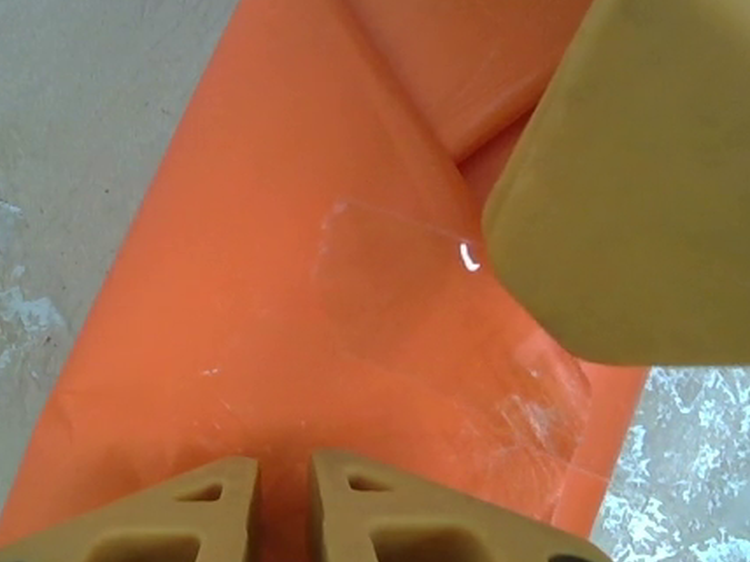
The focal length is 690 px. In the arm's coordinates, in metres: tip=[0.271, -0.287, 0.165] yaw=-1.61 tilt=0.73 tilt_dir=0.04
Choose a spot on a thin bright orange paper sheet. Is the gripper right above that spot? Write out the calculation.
Thin bright orange paper sheet: at (302, 298)
Spot straight below the gripper: (282, 480)
Error right in the image ≈ 0.003 m
Error up in the image ≈ 0.025 m
Image right, in the arm's axes = (cos(yaw), sin(yaw)) = (cos(-1.61), sin(-1.61)) = (-0.039, -0.999)
Image up, in the arm's axes = (-sin(yaw), cos(yaw)) = (0.999, -0.039)
Move = error right × image right + error up × image up = 0.003 × (-0.039, -0.999) + 0.025 × (0.999, -0.039) = (0.025, -0.004) m
Target = tip + move = (0.271, -0.287) + (0.025, -0.004) = (0.296, -0.291) m
Distance to move = √(0.025² + (-0.004)²) = 0.025 m
Lined up (within 0.02 m)? 0.025 ≥ 0.02, so no
